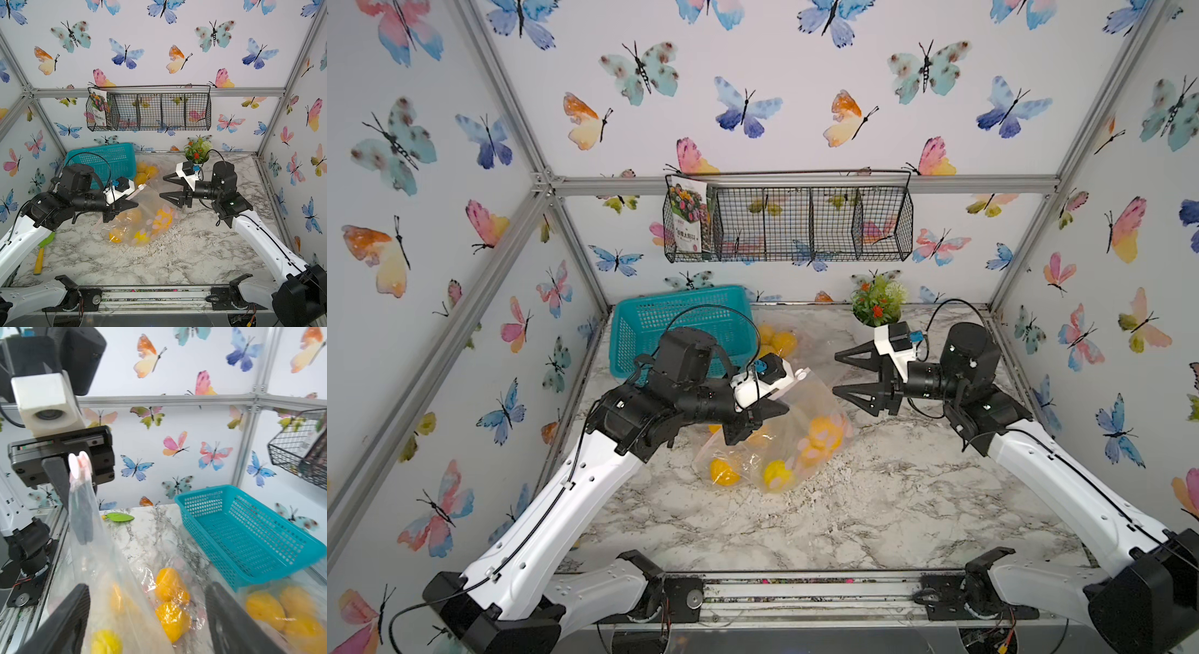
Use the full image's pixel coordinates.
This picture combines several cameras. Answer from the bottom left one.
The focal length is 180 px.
planar fingertip move to the white slider at (79,462): left: 5.5 centimetres, up: 3.8 centimetres
fingertips to the white slider at (79,462) along approach axis: 8.3 centimetres
